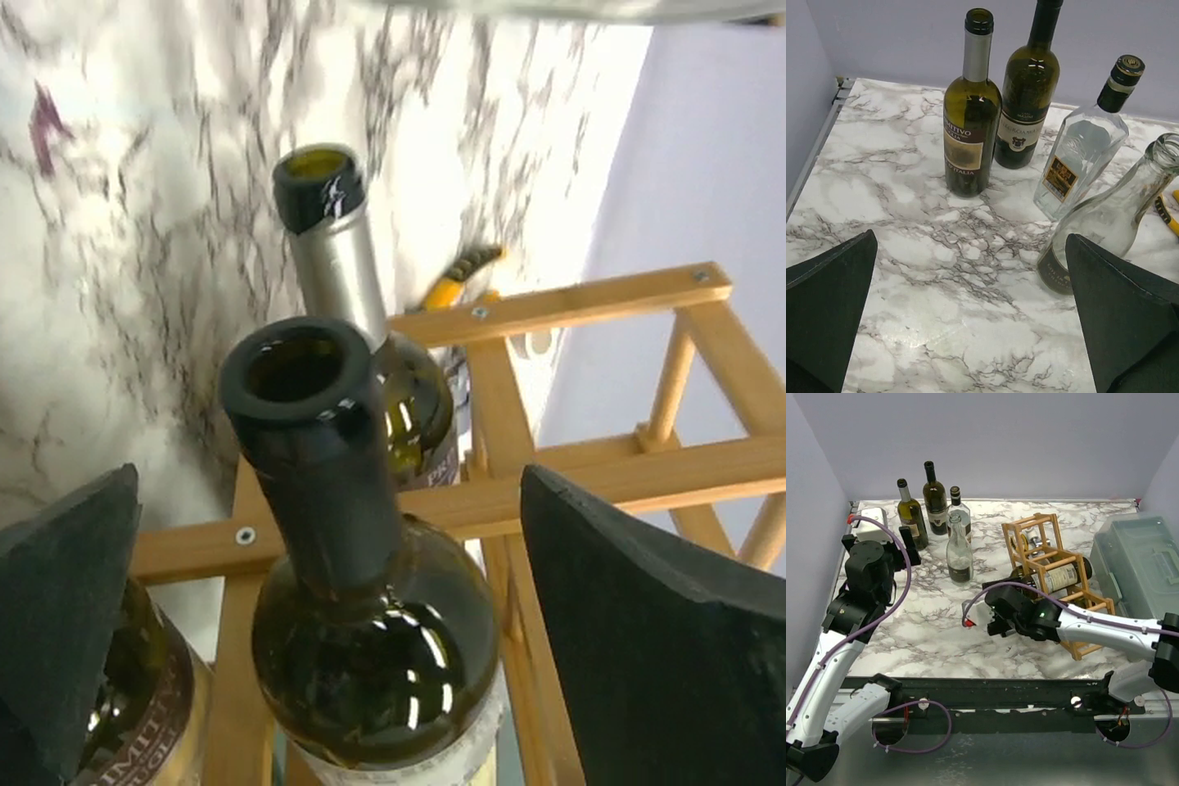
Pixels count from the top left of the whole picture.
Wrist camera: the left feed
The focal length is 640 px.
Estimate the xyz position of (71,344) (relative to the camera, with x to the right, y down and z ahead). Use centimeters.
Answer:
(-12.5, -1.9, 24.2)

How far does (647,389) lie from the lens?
645 millimetres

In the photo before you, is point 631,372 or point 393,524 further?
point 631,372

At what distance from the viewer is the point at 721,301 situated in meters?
0.302

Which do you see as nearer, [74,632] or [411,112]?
[74,632]

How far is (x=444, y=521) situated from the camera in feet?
0.692

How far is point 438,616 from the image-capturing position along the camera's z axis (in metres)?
0.165

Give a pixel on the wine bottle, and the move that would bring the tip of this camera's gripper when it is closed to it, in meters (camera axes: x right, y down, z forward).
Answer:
(374, 639), offset (0.010, 0.041, 0.010)

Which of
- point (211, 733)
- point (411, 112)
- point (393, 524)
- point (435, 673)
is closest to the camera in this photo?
point (393, 524)

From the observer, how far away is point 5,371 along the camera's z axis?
0.225 meters

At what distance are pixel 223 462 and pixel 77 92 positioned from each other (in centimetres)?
19.0

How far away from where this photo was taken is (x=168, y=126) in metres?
0.238

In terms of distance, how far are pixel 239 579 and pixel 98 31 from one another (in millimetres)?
189

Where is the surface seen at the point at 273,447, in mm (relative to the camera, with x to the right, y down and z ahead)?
(-21, 9, 110)

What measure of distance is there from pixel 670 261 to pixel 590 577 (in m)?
0.557

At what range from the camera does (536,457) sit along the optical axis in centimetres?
26.1

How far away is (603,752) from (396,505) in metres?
0.060

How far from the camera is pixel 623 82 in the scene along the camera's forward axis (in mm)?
535
